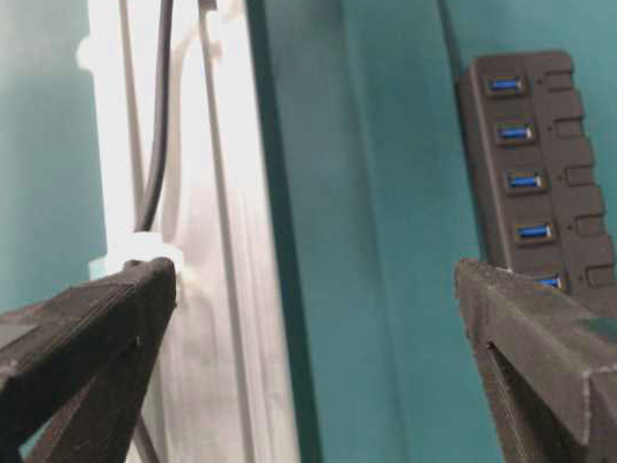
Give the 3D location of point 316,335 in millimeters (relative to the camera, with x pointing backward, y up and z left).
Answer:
(-296, -41, -3)

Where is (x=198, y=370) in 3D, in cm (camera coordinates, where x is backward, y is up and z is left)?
(-26.5, -4.9, 3.9)

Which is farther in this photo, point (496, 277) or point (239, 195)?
point (239, 195)

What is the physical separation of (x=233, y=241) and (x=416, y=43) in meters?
0.124

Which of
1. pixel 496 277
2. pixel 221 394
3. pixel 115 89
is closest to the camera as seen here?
pixel 496 277

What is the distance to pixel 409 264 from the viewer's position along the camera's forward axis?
0.306 metres

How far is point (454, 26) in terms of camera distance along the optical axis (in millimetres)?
336

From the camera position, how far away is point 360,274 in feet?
0.994

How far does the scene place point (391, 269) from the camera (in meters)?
0.305

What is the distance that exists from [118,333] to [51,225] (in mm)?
192

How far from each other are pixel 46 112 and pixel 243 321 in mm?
120

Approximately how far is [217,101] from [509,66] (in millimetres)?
121

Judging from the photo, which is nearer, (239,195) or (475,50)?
(239,195)

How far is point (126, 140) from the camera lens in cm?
29.5

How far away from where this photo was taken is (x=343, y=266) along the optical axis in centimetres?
30.3

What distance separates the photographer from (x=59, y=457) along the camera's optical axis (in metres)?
0.110

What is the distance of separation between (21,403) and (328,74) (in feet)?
0.838

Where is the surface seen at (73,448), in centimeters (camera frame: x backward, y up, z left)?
(-11.3, -3.3, 3.5)

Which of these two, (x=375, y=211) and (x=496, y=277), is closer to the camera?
(x=496, y=277)

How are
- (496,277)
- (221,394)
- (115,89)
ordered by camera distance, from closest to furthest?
(496,277)
(221,394)
(115,89)

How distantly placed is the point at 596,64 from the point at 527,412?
0.255 meters

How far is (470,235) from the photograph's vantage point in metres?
0.311

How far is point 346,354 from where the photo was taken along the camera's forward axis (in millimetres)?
295
